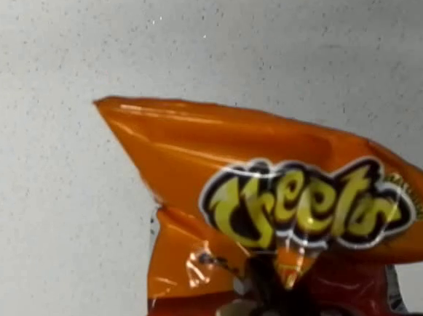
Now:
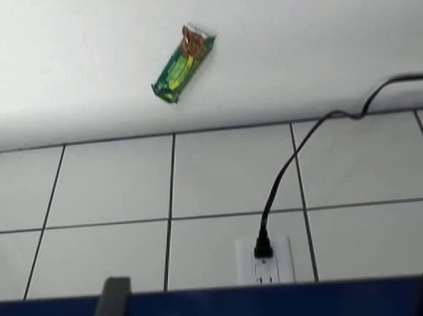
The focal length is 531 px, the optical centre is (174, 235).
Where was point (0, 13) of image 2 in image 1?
[2, 227]
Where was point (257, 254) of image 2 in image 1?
out of view
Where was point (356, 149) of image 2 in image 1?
out of view
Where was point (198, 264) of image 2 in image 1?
out of view
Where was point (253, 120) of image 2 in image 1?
out of view
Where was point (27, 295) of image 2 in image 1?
out of view
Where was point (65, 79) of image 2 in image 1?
[68, 300]
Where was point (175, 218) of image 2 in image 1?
out of view
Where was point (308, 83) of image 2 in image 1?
out of view
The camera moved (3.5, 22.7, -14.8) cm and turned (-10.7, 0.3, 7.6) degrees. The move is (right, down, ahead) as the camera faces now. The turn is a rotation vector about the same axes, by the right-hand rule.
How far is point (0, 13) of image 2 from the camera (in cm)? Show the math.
In image 1: (2, 227)
Lens distortion: small
Without the rotation = (2, 227) rotated by (10.7, -0.3, -7.6) degrees = (-10, 150)
Shift in y = 150 - 13 = 137 px
Pixels from centre = 150 - 235 = -85 px
Depth = (focal length * move down - pixels from centre * move ahead) / shift = (531 * 22.7 - (-85) * (-14.8)) / 137 = (12053.7 - 1258) / 137 = 10795.7 / 137 = 78.8 cm
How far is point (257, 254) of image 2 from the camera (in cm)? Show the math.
In image 1: out of view, so can't triangulate
Estimated depth ≈ 74.0 cm
